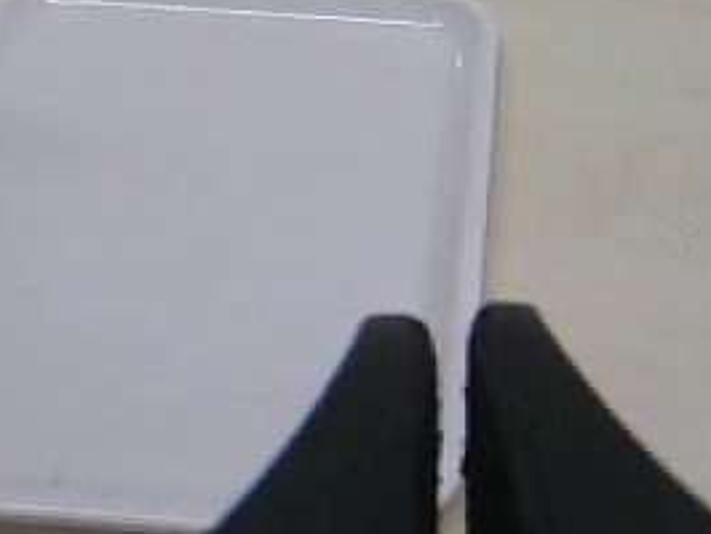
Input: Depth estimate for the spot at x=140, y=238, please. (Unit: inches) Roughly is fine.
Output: 17 inches, roughly.
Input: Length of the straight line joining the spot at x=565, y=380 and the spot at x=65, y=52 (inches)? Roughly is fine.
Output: Close to 18 inches.
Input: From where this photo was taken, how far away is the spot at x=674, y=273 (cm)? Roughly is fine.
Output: About 42 centimeters.
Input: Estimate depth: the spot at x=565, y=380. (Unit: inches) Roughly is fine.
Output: Around 4 inches.
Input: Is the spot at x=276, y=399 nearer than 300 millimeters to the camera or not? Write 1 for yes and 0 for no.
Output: 0
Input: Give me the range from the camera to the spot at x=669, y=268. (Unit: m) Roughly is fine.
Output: Looks like 0.42 meters.
